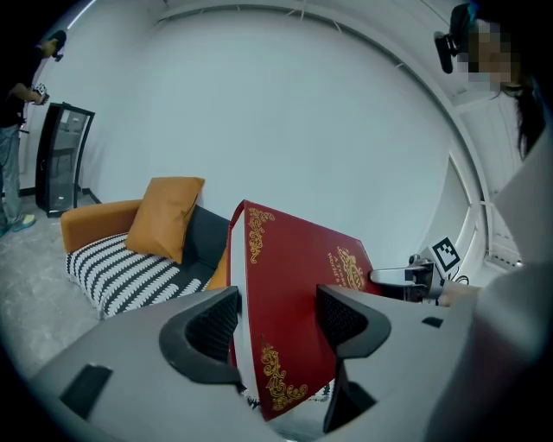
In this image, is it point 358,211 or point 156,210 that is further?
point 358,211

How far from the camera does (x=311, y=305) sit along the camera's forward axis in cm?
10.6

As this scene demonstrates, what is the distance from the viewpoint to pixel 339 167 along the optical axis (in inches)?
28.18

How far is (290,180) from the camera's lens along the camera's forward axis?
0.75m

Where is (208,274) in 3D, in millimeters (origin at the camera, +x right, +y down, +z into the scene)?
(-389, 302, 652)

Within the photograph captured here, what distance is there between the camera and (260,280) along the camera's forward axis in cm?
10.0

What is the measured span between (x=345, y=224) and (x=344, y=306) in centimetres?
81.2

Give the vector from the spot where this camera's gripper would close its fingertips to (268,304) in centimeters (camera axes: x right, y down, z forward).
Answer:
(-1.6, 1.5, -1.5)

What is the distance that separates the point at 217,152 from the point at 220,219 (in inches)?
16.96

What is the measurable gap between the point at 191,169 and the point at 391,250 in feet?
5.17

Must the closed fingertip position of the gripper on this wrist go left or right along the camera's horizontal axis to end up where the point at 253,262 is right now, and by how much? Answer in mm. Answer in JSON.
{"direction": "left", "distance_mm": 28}

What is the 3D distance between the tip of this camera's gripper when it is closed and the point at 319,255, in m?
0.04

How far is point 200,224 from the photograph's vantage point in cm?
73.4

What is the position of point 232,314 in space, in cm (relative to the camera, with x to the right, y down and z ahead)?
(-3.8, 7.9, 9.2)

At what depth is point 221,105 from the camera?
661mm

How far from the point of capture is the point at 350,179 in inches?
28.60

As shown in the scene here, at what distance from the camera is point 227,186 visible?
77.1 cm

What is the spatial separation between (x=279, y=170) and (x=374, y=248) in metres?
0.85

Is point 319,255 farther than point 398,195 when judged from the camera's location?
No

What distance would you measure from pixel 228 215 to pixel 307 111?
32.22 inches

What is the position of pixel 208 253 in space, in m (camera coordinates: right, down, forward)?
(-0.425, 0.202, 0.732)

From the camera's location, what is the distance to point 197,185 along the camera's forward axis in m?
0.72

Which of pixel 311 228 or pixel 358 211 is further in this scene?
pixel 358 211

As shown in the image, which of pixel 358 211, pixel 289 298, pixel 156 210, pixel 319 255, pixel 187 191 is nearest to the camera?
pixel 289 298

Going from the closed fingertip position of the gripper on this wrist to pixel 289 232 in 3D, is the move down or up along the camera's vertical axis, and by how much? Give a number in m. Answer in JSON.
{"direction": "up", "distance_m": 0.041}

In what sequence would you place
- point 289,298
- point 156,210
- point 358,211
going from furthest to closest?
1. point 358,211
2. point 156,210
3. point 289,298

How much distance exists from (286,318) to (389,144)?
110.7cm
